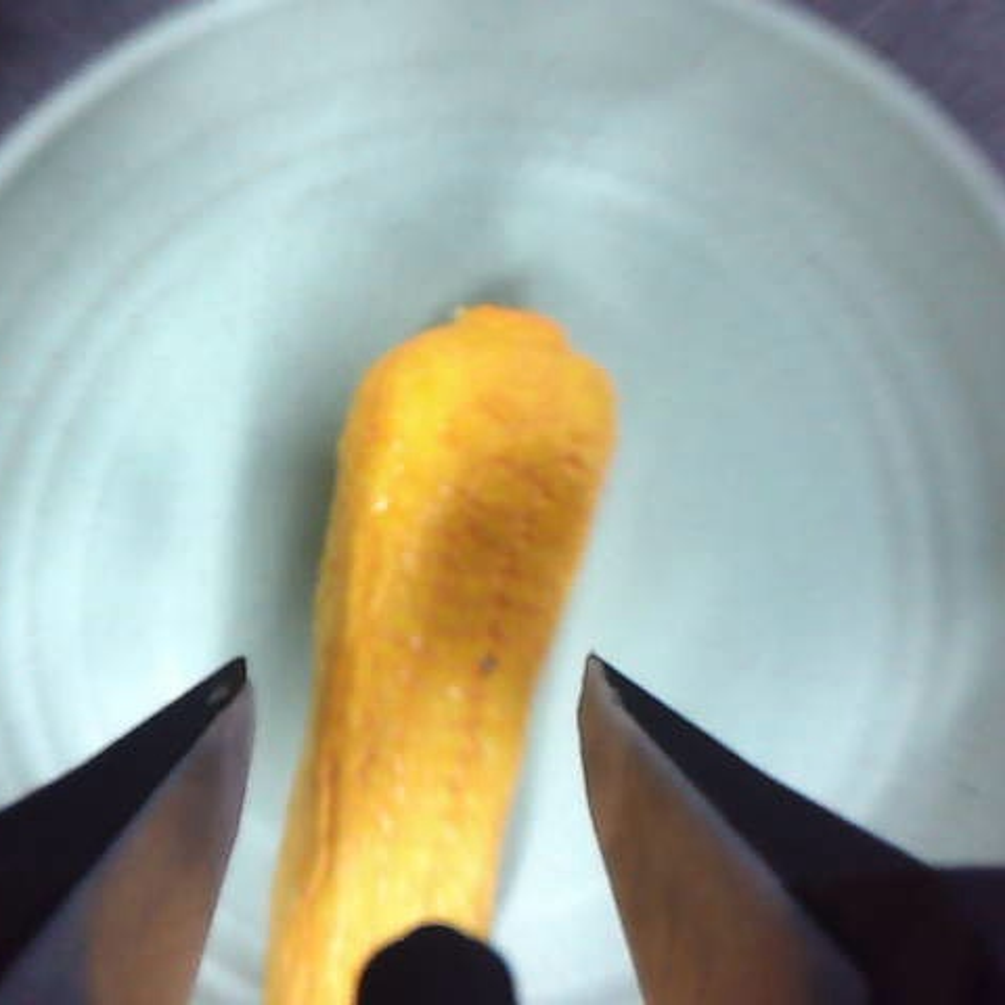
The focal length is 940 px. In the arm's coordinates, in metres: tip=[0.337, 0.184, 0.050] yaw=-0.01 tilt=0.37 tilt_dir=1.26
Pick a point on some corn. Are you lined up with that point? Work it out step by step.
Corn: at (455, 627)
Where the gripper would land: (418, 679)
Gap right in the picture ≈ 0.005 m
Gap up in the picture ≈ 0.007 m
Picture right, in the arm's axes = (cos(yaw), sin(yaw)) = (cos(-0.01), sin(-0.01)) = (1.000, -0.010)
Picture up, in the arm's axes = (-sin(yaw), cos(yaw)) = (0.010, 1.000)
Move = gap right * picture right + gap up * picture up = 0.005 * (1.000, -0.010) + 0.007 * (0.010, 1.000) = (0.005, 0.007) m
Goal = tip + move = (0.337, 0.184) + (0.005, 0.007) = (0.342, 0.191) m
Length of the move = sqrt(0.005^2 + 0.007^2) = 0.009 m
Lined up (within 0.02 m)? 0.009 < 0.02, so yes
